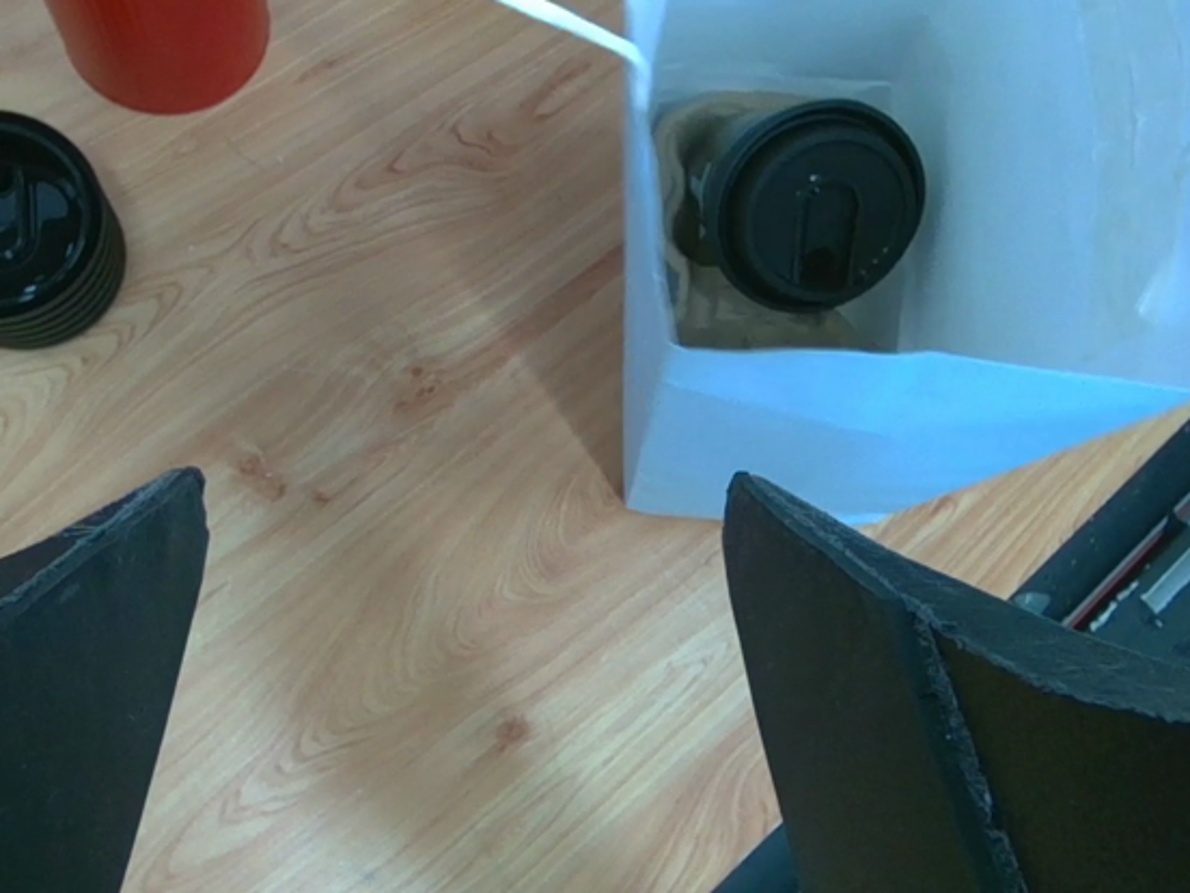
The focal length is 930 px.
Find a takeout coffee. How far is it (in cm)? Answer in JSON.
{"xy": [798, 201], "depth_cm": 38.5}
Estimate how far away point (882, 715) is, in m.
0.092
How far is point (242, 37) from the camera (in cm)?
44.9
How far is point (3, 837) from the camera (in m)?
0.085
